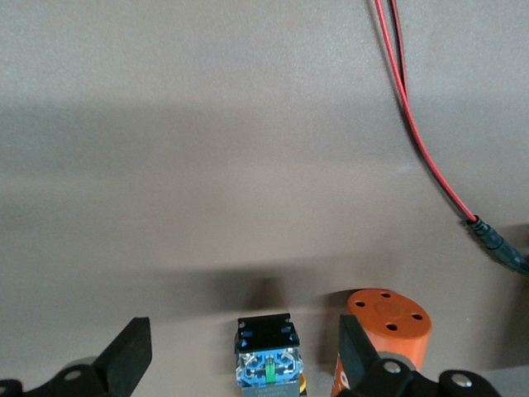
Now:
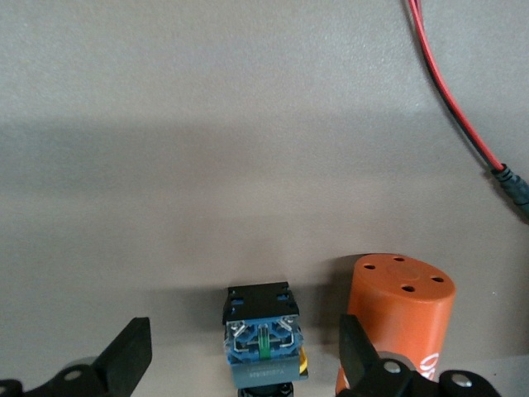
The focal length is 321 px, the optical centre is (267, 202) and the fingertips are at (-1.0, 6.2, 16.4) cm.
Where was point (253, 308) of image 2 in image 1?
[260, 341]
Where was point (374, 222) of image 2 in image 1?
[364, 262]
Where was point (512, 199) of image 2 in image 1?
[484, 244]
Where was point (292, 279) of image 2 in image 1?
[293, 312]
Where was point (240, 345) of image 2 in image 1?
[250, 371]
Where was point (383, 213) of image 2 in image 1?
[372, 256]
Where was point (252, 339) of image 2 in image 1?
[260, 366]
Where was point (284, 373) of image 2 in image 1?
[287, 394]
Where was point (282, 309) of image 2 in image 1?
[285, 341]
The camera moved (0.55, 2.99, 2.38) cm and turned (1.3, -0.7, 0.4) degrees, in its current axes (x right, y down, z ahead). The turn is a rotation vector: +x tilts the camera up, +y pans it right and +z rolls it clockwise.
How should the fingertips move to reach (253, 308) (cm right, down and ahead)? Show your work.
In image 1: (260, 341)
Lens distortion: small
With the camera's turn undone = (260, 341) rotated by (-1.3, 0.7, -0.4) degrees = (265, 350)
Parallax in y = 350 − 308 = 42 px
Pixels from centre = 350 − 202 = 148 px
Depth = (focal length × move down − pixels from centre × move ahead) ÷ parallax = (321 × 2.99 − 148 × 2.38) ÷ 42 = (959.79 − 352.24) ÷ 42 = 607.55 ÷ 42 = 14.5 cm
Right of the camera = (x − centre x) × depth ÷ focal length = (253 − 267) × 14.5 ÷ 321 = -0.6 cm
Down from the camera = (y − centre y) × depth ÷ focal length = (308 − 202) × 14.5 ÷ 321 = 4.8 cm
From the fingertips = (right, down, depth) − fingertips = (-0.6, 4.8, 14.5) − (-1.0, 6.2, 16.4) = (0.4, -1.4, -1.9) cm
Would closing now pinch that exact spot? maybe
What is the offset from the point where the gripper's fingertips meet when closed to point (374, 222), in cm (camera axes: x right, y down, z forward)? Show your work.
In image 1: (364, 262)
Lens distortion: small
With the camera's turn undone = (364, 262) rotated by (-1.3, 0.7, -0.4) degrees = (369, 269)
Parallax in y = 269 − 222 = 47 px
Pixels from centre = 269 − 202 = 67 px
Depth = (focal length × move down − pixels from centre × move ahead) ÷ parallax = (321 × 2.99 − 67 × 2.38) ÷ 47 = (959.79 − 159.46) ÷ 47 = 800.33 ÷ 47 = 17.0 cm
Right of the camera = (x − centre x) × depth ÷ focal length = (374 − 267) × 17.0 ÷ 321 = 5.7 cm
Down from the camera = (y − centre y) × depth ÷ focal length = (222 − 202) × 17.0 ÷ 321 = 1.1 cm
From the fingertips = (right, down, depth) − fingertips = (5.7, 1.1, 17.0) − (-1.0, 6.2, 16.4) = (6.7, -5.1, 0.6) cm
Would closing now pinch that exact spot? no
